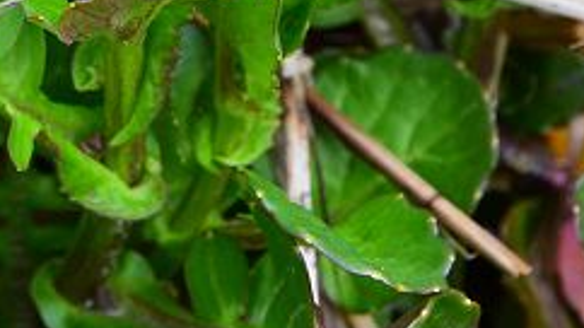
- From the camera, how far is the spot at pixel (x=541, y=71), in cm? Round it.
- 51 cm.
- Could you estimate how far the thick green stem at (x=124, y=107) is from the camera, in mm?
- 427 mm.
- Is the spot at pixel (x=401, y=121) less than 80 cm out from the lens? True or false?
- True.
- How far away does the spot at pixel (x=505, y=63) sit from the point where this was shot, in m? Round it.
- 0.52 m.
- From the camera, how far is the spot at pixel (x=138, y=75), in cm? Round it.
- 43 cm.
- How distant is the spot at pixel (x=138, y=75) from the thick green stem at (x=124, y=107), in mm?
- 5 mm.
